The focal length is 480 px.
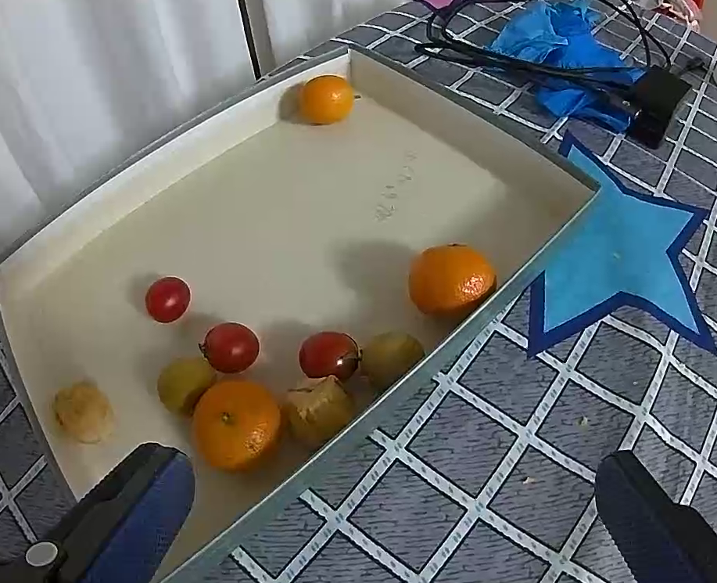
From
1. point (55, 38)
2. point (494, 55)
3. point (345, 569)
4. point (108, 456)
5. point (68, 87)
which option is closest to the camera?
point (345, 569)

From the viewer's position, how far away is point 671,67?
368mm

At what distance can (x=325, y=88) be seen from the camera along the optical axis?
290 mm

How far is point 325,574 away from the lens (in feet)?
0.545

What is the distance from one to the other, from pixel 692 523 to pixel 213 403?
16.2 cm

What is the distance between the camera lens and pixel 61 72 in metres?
0.475

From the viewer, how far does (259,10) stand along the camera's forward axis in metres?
0.648

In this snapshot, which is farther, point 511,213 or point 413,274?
point 511,213

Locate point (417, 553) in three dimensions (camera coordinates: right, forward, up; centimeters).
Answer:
(2.2, 16.9, -10.3)

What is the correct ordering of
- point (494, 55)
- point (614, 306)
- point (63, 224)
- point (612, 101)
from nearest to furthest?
point (614, 306) → point (63, 224) → point (612, 101) → point (494, 55)

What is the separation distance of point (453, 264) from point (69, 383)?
20.0 centimetres

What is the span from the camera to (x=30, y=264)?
24.2 cm

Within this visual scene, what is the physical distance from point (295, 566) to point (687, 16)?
4.386ft

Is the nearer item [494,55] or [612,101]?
[612,101]

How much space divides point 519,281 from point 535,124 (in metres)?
0.160

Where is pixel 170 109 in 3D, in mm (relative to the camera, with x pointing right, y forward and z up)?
(-275, 629, 265)

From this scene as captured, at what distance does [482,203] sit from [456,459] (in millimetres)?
144

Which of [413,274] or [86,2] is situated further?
[86,2]

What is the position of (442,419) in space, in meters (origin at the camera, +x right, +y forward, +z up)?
(0.036, 0.200, -0.055)

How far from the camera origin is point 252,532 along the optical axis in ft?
0.565

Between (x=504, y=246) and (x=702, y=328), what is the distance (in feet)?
0.397

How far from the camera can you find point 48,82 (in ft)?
1.530

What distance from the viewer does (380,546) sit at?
0.172 meters
